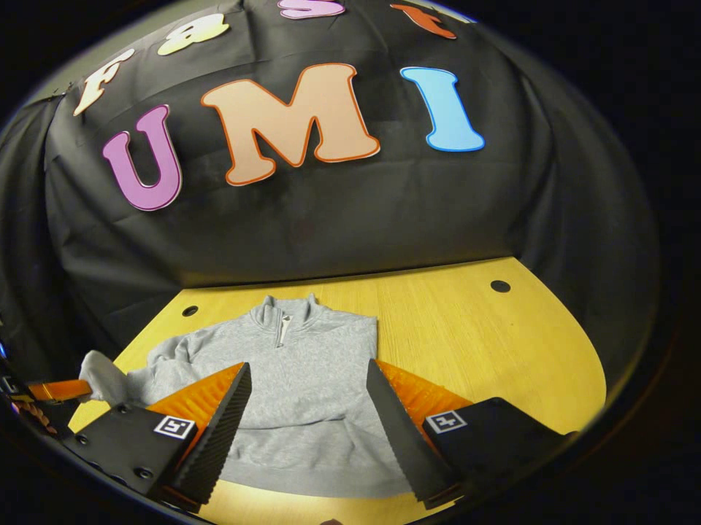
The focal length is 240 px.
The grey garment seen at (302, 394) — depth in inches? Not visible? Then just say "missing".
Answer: 11.8
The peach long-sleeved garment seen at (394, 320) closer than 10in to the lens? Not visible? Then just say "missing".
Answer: missing
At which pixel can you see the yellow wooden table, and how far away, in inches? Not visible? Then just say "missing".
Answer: (484, 342), 14.0in
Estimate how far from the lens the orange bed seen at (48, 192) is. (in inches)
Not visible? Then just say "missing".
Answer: missing
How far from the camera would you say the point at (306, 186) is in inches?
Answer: 20.4
